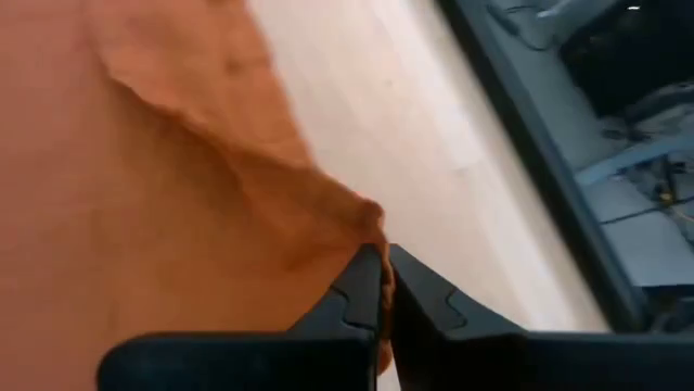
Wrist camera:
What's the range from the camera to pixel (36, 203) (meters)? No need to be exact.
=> 0.13 metres
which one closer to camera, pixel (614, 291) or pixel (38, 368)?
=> Pixel (38, 368)
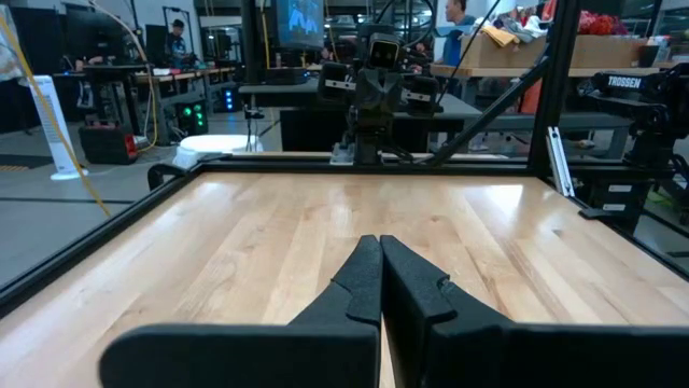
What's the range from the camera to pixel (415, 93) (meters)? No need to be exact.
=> 0.58 metres
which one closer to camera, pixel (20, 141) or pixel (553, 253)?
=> Pixel (553, 253)
